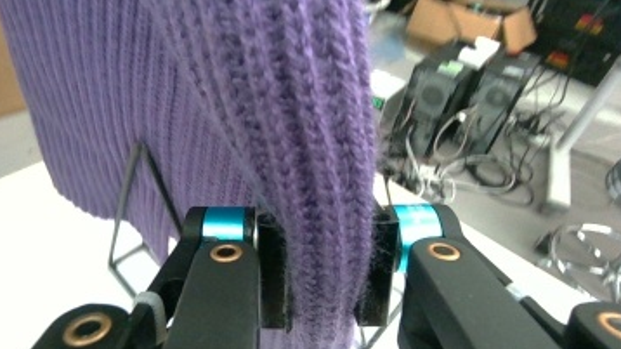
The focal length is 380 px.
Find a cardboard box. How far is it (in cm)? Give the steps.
Location: (455, 14)
Endpoints: (414, 12), (533, 26)
Span in the image = √((533 − 414)² + (26 − 12)²) = 120 px
Physical span ≈ 66.9 cm
Depth = focal length × physical span ÷ span in the image = 380 × 66.9 ÷ 120 = 211.9 cm
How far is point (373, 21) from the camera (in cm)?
272.2
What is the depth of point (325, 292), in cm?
8.8
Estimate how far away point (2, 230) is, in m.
0.335
